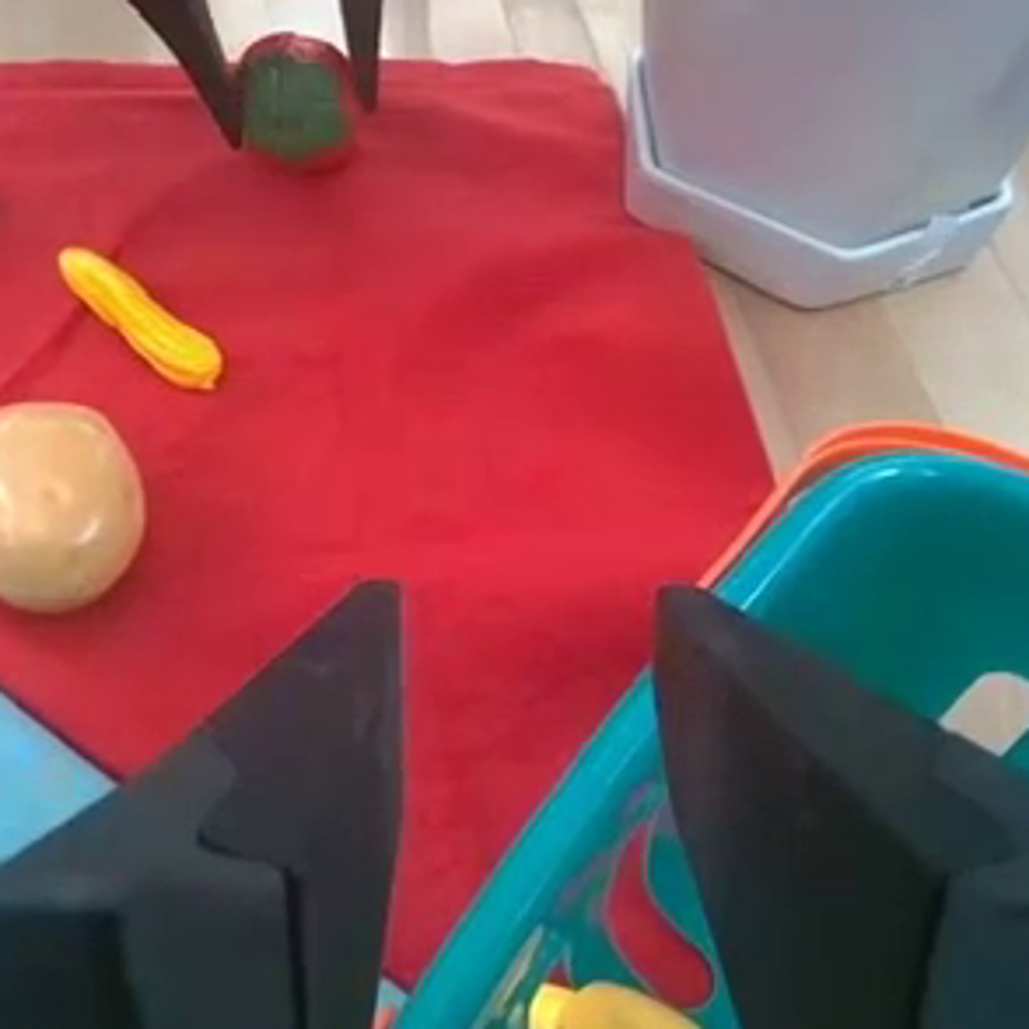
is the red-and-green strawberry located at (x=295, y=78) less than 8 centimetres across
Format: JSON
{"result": true}
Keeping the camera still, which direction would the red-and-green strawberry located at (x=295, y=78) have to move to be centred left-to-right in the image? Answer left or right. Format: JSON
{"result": "right"}
